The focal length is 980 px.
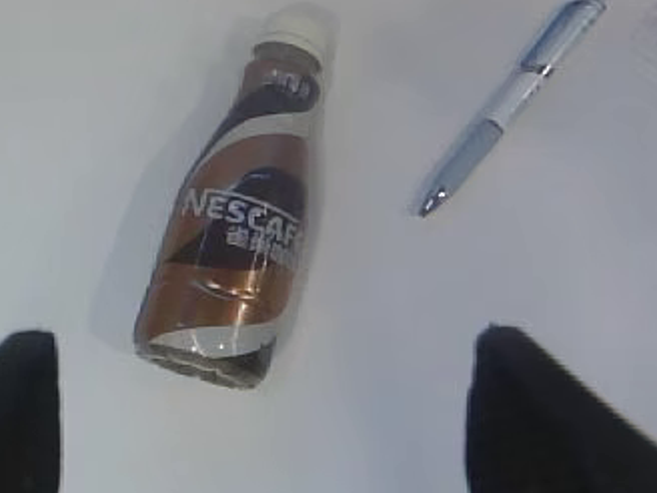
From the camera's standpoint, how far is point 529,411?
101mm

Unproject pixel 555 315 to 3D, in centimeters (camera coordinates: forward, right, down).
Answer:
(45.9, 10.1, 3.0)

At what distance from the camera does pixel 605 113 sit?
477mm

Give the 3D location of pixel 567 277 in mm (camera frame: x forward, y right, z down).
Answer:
(462, 108, 13)

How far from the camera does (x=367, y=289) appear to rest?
1.485 ft

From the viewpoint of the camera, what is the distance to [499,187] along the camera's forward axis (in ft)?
1.53

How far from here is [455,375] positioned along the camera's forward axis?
45.0 centimetres

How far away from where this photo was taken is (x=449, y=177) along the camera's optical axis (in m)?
0.46

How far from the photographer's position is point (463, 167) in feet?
1.51

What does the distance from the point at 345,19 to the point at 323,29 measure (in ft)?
0.04

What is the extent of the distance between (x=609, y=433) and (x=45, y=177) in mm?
387

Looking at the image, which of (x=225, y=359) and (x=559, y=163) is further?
(x=559, y=163)

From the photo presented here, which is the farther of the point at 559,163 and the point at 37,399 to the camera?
the point at 559,163

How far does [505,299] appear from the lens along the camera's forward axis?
1.502 ft

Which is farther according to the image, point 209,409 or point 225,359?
point 209,409

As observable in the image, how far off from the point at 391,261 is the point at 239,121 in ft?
0.32

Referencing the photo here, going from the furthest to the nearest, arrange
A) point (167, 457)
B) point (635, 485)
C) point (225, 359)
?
point (167, 457) > point (225, 359) > point (635, 485)

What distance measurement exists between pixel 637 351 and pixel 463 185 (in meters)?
0.10

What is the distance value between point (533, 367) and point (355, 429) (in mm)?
339

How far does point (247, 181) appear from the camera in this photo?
40.1 centimetres

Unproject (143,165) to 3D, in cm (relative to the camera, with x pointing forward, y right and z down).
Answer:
(45.3, -8.6, -3.7)

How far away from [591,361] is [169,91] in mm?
227

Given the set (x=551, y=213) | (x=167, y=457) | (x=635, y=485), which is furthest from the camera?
(x=551, y=213)
